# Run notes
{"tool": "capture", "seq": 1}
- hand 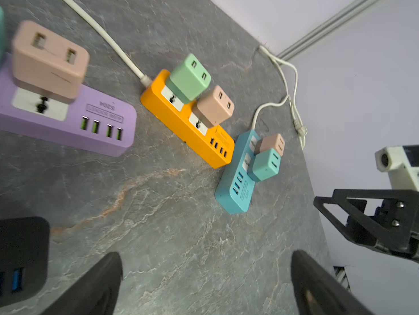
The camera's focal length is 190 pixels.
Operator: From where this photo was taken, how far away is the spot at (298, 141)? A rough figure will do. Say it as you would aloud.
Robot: Sixty-four centimetres
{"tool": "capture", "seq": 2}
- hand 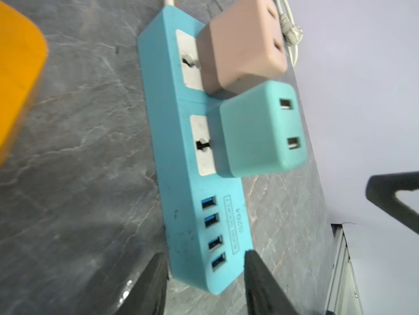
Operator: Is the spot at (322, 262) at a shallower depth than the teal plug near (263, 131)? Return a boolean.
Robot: False
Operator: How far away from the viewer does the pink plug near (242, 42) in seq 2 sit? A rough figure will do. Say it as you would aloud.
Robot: Ten centimetres
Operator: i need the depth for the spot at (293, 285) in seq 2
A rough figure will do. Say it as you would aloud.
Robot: Twenty-five centimetres
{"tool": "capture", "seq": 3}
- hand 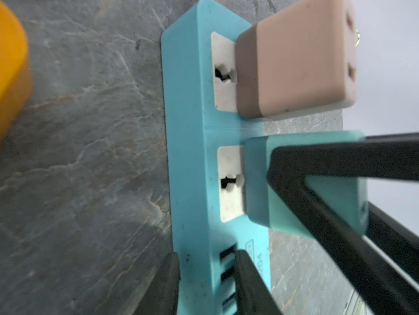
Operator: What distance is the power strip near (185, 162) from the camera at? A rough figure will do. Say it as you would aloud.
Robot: Ten centimetres
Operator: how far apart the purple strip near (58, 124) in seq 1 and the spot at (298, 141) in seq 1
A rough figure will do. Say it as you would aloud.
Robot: Sixty-four centimetres
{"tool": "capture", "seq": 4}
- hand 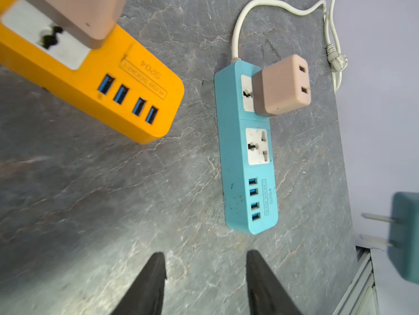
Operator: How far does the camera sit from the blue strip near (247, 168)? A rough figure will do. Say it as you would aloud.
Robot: Eighteen centimetres
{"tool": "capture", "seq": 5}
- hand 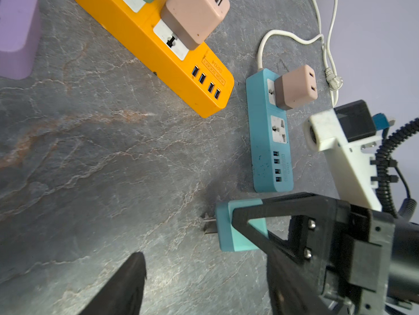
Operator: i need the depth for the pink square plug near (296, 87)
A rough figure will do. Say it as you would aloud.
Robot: Twenty-five centimetres
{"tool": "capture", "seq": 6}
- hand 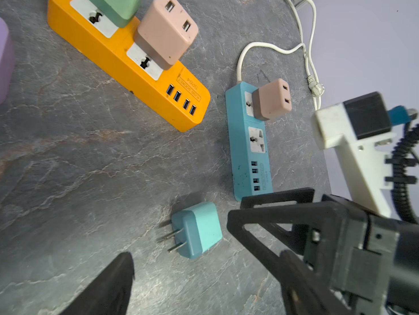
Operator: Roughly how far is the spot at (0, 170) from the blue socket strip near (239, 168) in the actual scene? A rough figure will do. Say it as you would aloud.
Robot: Twenty-three centimetres
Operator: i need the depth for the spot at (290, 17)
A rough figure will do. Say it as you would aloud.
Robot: Fifty-three centimetres
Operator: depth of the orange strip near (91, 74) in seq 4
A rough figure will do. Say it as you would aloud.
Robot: Eleven centimetres
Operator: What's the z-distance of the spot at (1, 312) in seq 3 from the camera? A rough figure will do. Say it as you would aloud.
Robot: Six centimetres
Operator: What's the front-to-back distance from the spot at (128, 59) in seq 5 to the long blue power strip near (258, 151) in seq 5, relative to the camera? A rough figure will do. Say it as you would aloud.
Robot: Nine centimetres
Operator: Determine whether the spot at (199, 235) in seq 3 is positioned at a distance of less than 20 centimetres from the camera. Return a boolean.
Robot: True
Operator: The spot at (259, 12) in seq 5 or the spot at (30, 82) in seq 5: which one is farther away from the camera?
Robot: The spot at (259, 12) in seq 5
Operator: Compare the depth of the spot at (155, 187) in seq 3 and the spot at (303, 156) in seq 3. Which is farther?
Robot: The spot at (155, 187) in seq 3
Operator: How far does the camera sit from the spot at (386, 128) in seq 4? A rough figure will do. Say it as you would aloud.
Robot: Forty-two centimetres
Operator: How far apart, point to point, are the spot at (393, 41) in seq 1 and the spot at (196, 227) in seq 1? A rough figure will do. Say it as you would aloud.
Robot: Seventy-six centimetres
